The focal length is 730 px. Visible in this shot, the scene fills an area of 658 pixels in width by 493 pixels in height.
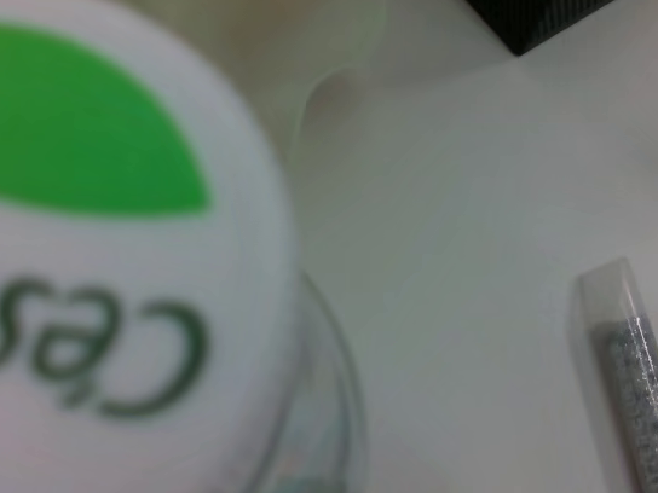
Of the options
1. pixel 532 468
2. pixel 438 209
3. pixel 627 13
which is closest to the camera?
pixel 532 468

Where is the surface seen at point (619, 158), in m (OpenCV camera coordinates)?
(0.093, -0.028, 0.243)

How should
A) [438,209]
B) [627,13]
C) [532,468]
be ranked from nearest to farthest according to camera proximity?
[532,468] < [438,209] < [627,13]

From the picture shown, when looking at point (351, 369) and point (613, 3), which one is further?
point (613, 3)

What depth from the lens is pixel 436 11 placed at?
258mm

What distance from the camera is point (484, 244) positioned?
228 millimetres

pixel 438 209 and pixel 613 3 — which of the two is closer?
pixel 438 209

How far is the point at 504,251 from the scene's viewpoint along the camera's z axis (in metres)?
0.228

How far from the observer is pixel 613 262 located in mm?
229

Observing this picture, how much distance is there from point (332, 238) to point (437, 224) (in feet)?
0.109

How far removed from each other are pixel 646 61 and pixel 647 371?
0.363 feet

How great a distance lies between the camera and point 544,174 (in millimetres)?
238

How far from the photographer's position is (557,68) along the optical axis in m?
0.254

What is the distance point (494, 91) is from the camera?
248 millimetres

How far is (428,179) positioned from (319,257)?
44mm

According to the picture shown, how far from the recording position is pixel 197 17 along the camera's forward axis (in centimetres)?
24.3

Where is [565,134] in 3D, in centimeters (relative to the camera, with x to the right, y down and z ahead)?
(7.7, -3.7, 24.5)

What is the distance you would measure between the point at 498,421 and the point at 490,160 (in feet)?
0.269

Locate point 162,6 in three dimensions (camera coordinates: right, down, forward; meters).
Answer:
(-0.056, -0.081, 0.245)

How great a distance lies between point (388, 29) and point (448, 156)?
2.02 inches

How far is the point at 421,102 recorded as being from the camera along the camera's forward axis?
0.244 metres

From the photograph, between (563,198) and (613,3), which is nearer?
(563,198)

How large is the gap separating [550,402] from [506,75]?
0.357ft
